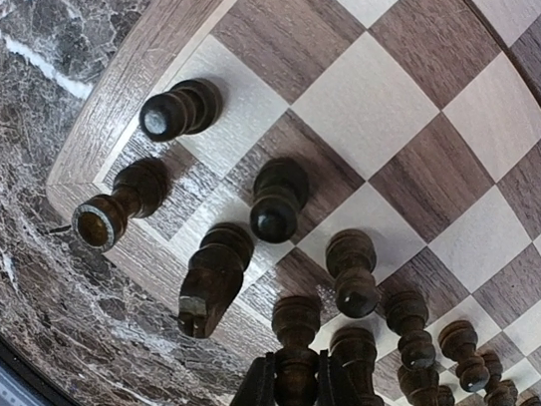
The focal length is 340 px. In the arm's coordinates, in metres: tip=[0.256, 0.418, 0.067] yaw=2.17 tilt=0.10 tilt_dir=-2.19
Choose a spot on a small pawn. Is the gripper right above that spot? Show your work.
Small pawn: pixel (280, 187)
Where the gripper would land: (298, 318)
Offset right in the picture: about -0.004 m
Offset up in the picture: about 0.055 m
Picture right, in the arm's axes = (cos(yaw), sin(yaw)) = (cos(2.17), sin(2.17)) = (-0.564, 0.826)
Picture up, in the arm's axes = (-sin(yaw), cos(yaw)) = (-0.826, -0.564)
Move = offset right * picture right + offset up * picture up = -0.004 * (-0.564, 0.826) + 0.055 * (-0.826, -0.564) = (-0.043, -0.034) m
Target = tip + move = (0.256, 0.418) + (-0.043, -0.034) = (0.213, 0.384) m
Length of the move = sqrt((-0.043)^2 + (-0.034)^2) = 0.055 m
Lined up (within 0.02 m)? 0.055 >= 0.02, so no
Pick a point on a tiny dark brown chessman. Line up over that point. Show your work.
Tiny dark brown chessman: pixel (140, 186)
Where the gripper would land: (298, 318)
Offset right in the picture: about -0.044 m
Offset up in the picture: about 0.052 m
Picture right, in the arm's axes = (cos(yaw), sin(yaw)) = (cos(2.17), sin(2.17)) = (-0.564, 0.826)
Picture up, in the arm's axes = (-sin(yaw), cos(yaw)) = (-0.826, -0.564)
Move = offset right * picture right + offset up * picture up = -0.044 * (-0.564, 0.826) + 0.052 * (-0.826, -0.564) = (-0.018, -0.066) m
Target = tip + move = (0.256, 0.418) + (-0.018, -0.066) = (0.238, 0.352) m
Length of the move = sqrt((-0.018)^2 + (-0.066)^2) = 0.068 m
Lined up already (within 0.02 m)? 0.068 >= 0.02, so no
